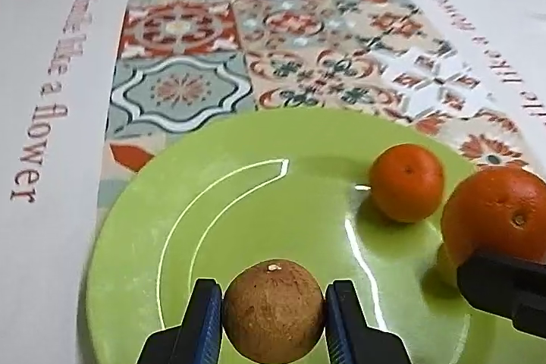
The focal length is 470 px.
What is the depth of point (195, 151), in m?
0.246
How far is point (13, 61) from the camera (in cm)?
33.6
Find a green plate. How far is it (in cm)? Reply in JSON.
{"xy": [279, 206], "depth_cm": 24.1}
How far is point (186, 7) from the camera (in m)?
0.409
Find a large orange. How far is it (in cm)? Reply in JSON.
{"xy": [500, 221], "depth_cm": 12.2}
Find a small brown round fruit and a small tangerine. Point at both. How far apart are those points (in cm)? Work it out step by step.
Small brown round fruit: at (273, 321), depth ≈ 10.9 cm
Small tangerine: at (406, 183), depth ≈ 22.2 cm
Offset across the image ≈ 7.2 cm
Depth offset = 22.2 − 10.9 = 11.3 cm
Straight-line distance = √(offset across the image² + depth offset²) = √(7.2² + 11.3²) = 13.4 cm
